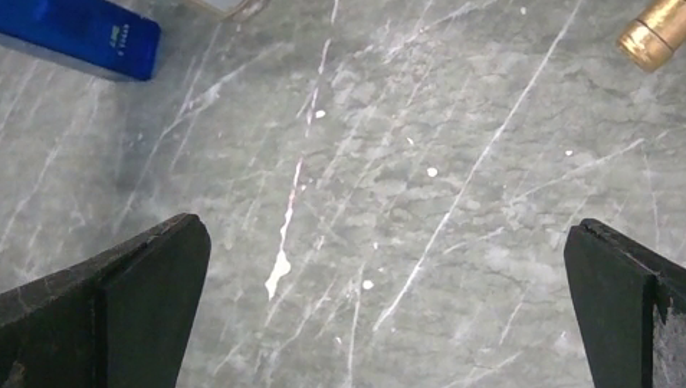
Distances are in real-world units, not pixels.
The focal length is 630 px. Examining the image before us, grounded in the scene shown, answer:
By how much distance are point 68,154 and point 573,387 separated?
0.54 meters

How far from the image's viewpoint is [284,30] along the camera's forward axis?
53.7 cm

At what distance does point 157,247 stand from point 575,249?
90 mm

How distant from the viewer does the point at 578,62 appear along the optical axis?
0.40 meters

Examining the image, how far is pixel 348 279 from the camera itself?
1.545ft

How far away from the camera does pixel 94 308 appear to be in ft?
0.34

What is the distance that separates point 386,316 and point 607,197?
175mm

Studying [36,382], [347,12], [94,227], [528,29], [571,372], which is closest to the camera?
[36,382]

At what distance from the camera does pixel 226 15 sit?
547 mm

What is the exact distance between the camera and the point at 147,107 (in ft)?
2.01

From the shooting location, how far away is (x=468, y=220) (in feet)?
1.40

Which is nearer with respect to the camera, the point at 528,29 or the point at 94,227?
the point at 528,29

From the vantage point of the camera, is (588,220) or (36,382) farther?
(588,220)

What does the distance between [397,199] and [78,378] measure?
36.8 cm

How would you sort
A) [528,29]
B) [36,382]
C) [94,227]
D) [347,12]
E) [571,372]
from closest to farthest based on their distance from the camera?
[36,382]
[571,372]
[528,29]
[347,12]
[94,227]

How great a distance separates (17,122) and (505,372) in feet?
1.95

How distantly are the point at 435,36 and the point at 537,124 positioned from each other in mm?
107

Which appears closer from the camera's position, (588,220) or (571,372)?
(588,220)

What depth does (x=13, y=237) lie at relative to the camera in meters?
0.69

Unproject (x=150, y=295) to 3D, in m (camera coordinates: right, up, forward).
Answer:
(-0.036, -0.019, 0.124)

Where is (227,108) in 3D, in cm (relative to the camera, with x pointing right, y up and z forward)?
(-10.0, 7.6, 55.9)

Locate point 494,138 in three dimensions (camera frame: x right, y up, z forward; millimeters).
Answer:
(105, 38, 423)

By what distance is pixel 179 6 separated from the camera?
0.61m
